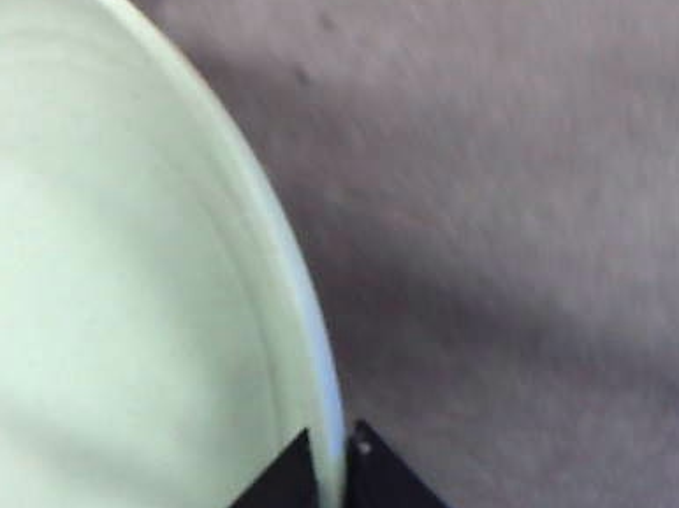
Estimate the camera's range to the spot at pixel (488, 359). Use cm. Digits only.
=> 27.4
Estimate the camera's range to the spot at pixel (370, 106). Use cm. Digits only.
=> 31.3
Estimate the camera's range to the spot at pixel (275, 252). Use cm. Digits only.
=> 10.9
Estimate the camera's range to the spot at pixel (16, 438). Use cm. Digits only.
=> 18.5
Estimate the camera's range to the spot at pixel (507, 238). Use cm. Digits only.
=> 28.0
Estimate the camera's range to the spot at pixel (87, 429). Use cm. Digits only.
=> 17.2
